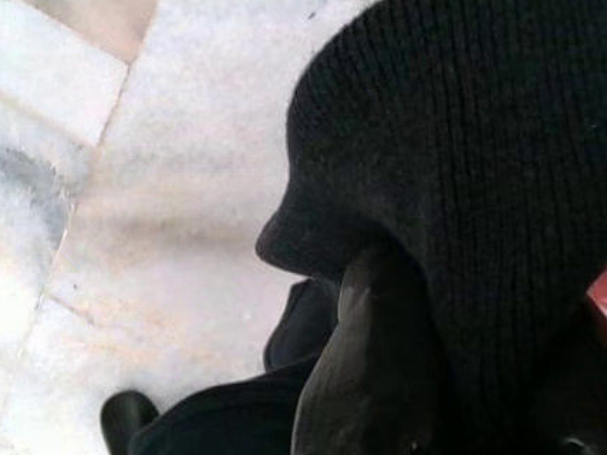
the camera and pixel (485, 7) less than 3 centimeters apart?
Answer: No
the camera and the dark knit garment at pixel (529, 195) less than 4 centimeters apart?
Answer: No
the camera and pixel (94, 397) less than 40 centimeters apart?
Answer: No
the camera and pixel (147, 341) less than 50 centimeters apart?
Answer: No
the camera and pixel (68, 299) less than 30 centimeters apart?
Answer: No
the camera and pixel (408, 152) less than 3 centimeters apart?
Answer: No
